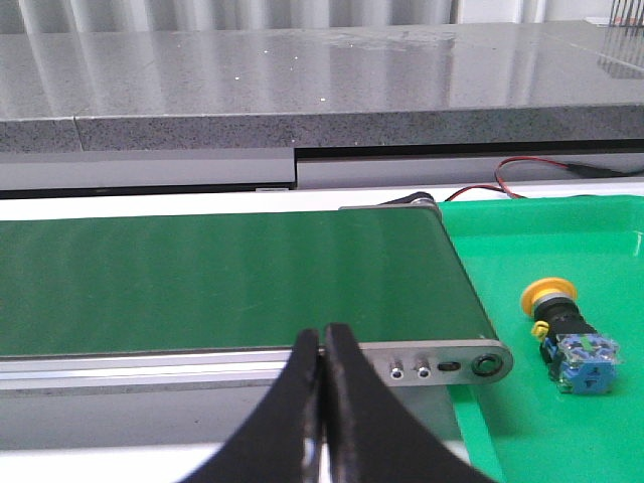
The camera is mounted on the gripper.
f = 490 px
Q: Do you need to move left to be aligned with the green tray at <544, 435>?
A: No
Q: how much further forward from the fingertips to the green tray at <544, 435>
A rough figure will do.
A: 125 millimeters
Q: From the gripper's perspective, how far above or below its aim is the green tray at <544, 435>? A rough figure will do.
A: 135 millimeters down
